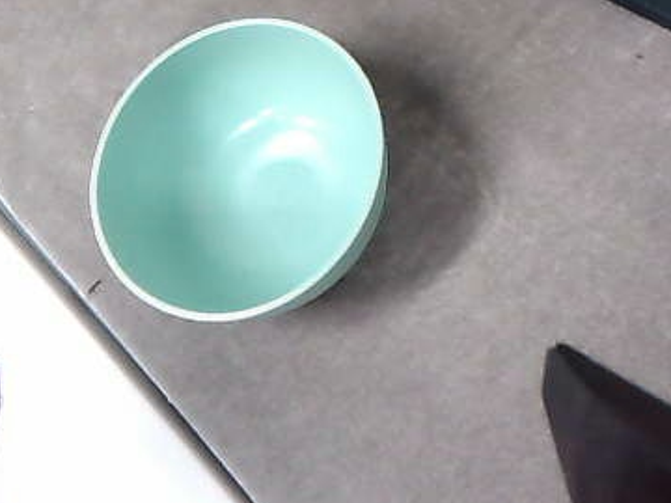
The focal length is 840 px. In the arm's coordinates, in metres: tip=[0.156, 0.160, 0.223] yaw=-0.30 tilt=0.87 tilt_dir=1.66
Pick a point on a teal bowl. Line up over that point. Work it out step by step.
Teal bowl: at (241, 168)
Where the gripper would land: (510, 477)
Offset right in the picture ≈ -0.100 m
Offset up in the picture ≈ 0.128 m
Picture right, in the arm's axes = (cos(yaw), sin(yaw)) = (cos(-0.30), sin(-0.30)) = (0.955, -0.296)
Picture up, in the arm's axes = (-sin(yaw), cos(yaw)) = (0.296, 0.955)
Move = offset right · picture right + offset up · picture up = -0.100 · (0.955, -0.296) + 0.128 · (0.296, 0.955) = (-0.058, 0.152) m
Target = tip + move = (0.156, 0.160) + (-0.058, 0.152) = (0.098, 0.312) m
Length of the move = √((-0.058)² + 0.152²) = 0.163 m
Lined up already (within 0.02 m)? 0.163 ≥ 0.02, so no
